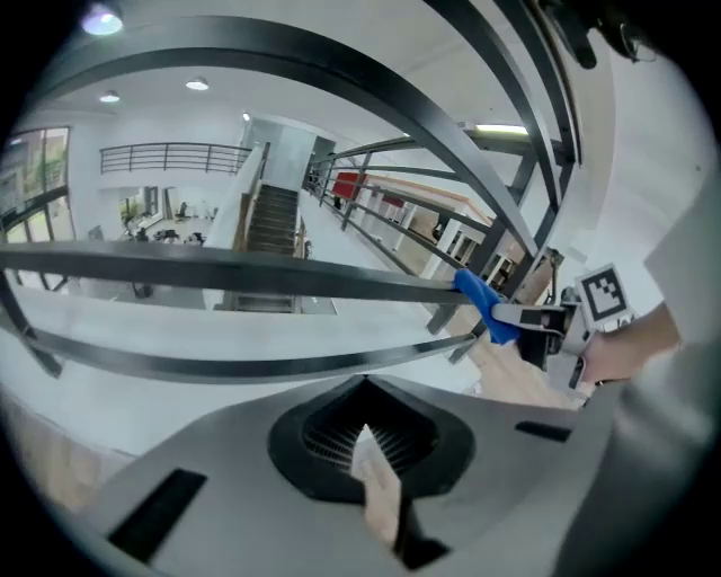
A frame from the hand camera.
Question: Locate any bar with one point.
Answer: (x=227, y=274)

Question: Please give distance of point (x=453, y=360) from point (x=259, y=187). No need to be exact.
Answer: 5.9 m

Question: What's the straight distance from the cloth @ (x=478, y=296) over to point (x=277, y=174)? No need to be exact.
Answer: 7.9 m

